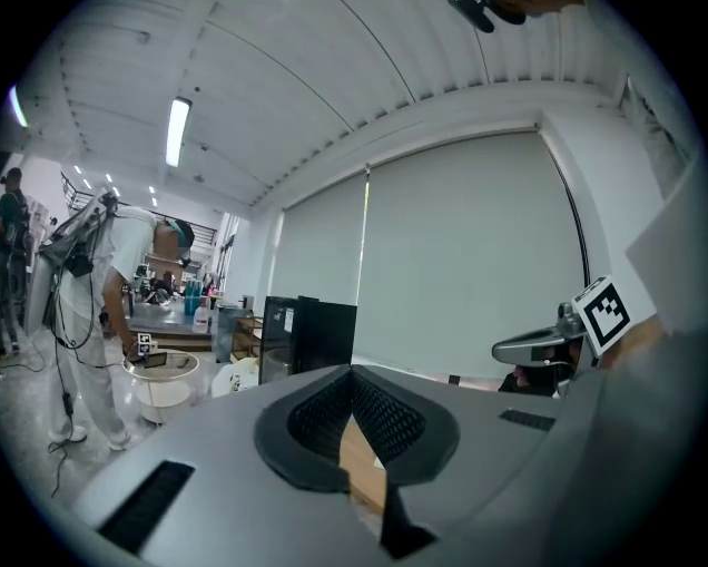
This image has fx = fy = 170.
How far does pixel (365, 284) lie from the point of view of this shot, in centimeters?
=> It's roughly 144.8 cm from the lens.
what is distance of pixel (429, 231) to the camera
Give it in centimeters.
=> It's about 119.3 cm away.
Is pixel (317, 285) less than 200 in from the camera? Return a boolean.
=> true
